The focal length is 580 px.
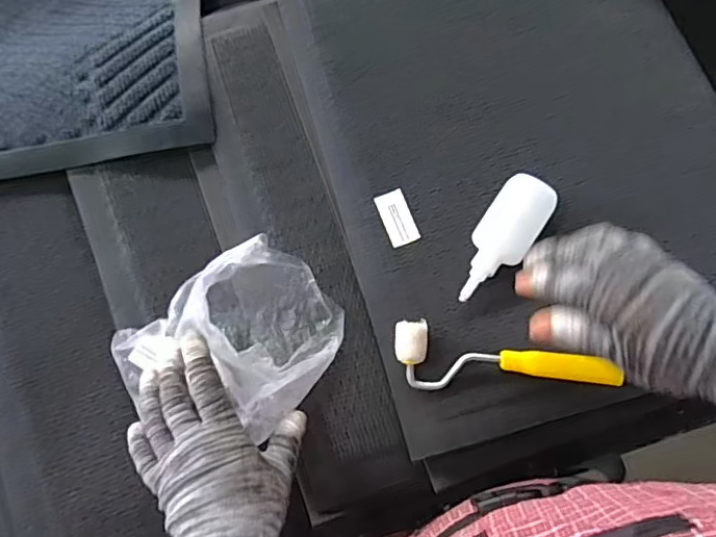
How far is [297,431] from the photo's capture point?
44.7 cm

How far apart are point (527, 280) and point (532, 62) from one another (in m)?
0.219

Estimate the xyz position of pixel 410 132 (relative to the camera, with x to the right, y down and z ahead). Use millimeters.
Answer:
(49, -126, 534)

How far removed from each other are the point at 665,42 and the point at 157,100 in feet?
1.549

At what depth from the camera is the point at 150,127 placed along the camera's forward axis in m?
0.538

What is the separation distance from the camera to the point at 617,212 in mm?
496

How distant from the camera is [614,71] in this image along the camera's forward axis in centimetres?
51.4

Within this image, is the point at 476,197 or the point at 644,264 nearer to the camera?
the point at 644,264

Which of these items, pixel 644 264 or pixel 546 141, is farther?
pixel 546 141

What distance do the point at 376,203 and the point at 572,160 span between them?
0.586 ft

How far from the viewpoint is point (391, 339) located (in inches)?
19.14

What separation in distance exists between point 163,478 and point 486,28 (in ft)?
1.549

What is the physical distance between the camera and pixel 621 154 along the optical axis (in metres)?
0.506

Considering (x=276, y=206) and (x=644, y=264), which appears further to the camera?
(x=276, y=206)

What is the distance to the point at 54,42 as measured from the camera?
591mm

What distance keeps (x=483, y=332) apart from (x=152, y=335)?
0.934 ft

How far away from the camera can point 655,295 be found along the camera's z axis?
0.368m

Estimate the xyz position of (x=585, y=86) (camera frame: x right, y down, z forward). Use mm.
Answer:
(204, -163, 518)

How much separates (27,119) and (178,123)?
14.1 centimetres

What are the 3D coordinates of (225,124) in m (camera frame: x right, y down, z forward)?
(-0.125, -0.136, 0.546)

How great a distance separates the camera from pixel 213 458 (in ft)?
1.300
